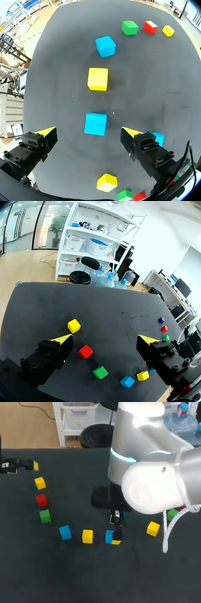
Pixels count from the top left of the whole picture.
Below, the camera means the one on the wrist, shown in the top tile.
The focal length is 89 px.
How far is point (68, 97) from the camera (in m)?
0.168
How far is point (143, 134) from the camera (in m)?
0.070
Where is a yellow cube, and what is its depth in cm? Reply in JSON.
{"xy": [98, 79], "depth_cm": 13.2}
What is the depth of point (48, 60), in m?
0.191
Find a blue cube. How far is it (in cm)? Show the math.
Pixel: (95, 124)
Edges: (85, 122), (106, 125)
Span in pixels = √((106 - 85)² + (125 - 122)²) = 21 px
Real span ≈ 3.1 cm
Depth = focal length · real span / span in pixels = 89 · 3.1 / 21 = 13.1 cm
